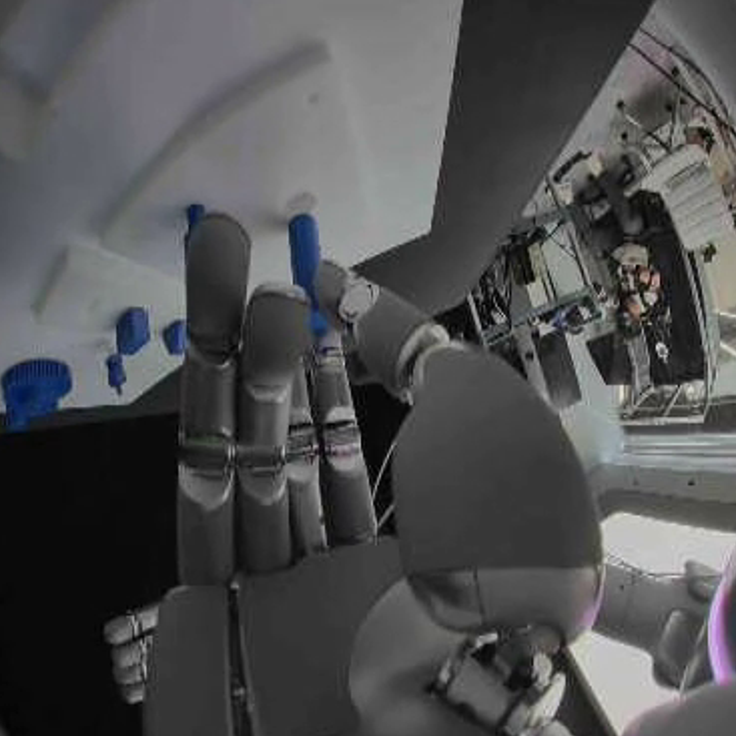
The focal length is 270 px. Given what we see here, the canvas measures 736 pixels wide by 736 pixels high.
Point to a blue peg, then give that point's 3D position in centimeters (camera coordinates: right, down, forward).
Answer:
(301, 247), at (-3.3, -4.9, 12.9)

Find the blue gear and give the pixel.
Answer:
[39,388]

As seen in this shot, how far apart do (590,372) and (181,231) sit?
156.84 inches

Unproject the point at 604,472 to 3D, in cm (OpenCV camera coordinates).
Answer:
(329.0, 112.4, 275.7)

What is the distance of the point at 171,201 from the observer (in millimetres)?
87

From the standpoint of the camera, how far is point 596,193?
1771mm

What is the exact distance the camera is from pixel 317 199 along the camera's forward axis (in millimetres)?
133

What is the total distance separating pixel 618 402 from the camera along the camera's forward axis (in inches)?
101.61

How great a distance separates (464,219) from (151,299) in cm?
25.5

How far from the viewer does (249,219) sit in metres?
0.122

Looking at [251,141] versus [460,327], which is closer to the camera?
[251,141]

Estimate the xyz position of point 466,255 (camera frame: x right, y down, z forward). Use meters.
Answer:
(0.125, -0.117, 0.322)

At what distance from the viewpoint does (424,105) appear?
0.323 ft

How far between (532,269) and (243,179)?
1.454 meters

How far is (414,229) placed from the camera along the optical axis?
0.687 feet

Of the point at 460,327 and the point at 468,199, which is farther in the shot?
the point at 460,327

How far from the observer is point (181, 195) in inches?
3.43

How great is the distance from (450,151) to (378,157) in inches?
2.10

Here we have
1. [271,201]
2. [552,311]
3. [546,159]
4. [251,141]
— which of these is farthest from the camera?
[552,311]
